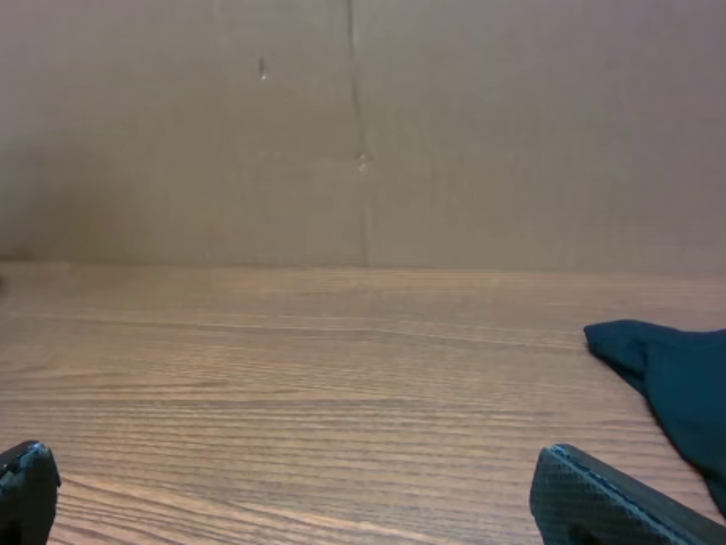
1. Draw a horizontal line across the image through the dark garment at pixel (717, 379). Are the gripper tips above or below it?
Below.
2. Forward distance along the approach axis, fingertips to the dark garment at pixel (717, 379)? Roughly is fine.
~0.22 metres.
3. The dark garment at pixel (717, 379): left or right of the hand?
Right.
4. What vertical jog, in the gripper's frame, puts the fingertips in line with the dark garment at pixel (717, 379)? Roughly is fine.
0.13 metres down.
